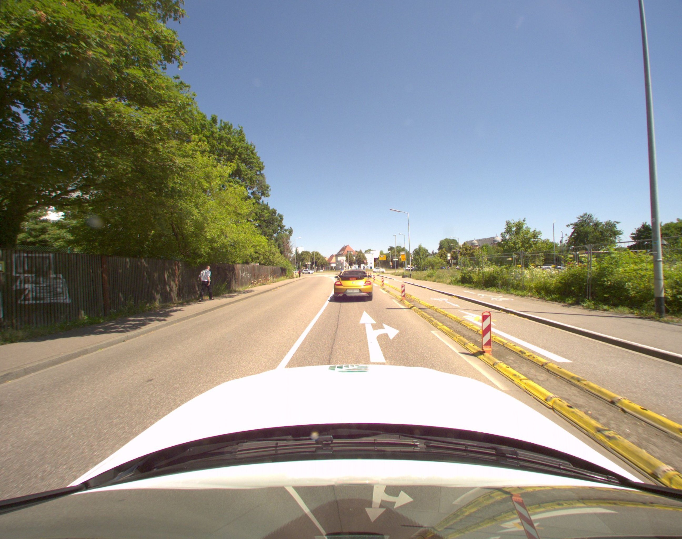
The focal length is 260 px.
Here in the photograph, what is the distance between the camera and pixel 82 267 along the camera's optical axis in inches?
302

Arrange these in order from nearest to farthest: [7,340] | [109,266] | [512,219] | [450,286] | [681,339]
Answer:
[681,339] → [7,340] → [109,266] → [450,286] → [512,219]

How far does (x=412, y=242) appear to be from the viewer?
34.2 meters

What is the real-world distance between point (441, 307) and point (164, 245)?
47.4ft

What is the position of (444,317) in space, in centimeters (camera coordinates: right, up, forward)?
(299, -148, 772)

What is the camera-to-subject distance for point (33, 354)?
465 cm

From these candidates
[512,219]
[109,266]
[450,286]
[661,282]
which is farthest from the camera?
[512,219]

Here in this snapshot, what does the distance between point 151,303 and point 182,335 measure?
5582mm

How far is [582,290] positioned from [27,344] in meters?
15.3

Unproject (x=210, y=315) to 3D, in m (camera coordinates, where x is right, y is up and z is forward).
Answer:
(-4.93, -1.70, 9.32)

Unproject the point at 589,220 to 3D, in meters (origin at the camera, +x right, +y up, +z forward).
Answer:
(45.87, 8.88, 48.00)

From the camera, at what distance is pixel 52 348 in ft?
16.7

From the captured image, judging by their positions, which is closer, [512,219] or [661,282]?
[661,282]

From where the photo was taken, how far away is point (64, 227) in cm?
1022

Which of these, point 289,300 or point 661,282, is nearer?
point 661,282

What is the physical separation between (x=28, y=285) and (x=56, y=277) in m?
0.67

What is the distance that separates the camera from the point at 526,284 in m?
11.8

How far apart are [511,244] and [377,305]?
17.5m

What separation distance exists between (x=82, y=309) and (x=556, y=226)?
66.7m

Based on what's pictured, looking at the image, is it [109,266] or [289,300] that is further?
[289,300]

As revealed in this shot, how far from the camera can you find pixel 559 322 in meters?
6.45

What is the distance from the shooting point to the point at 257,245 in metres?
16.3

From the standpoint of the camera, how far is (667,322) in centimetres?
582
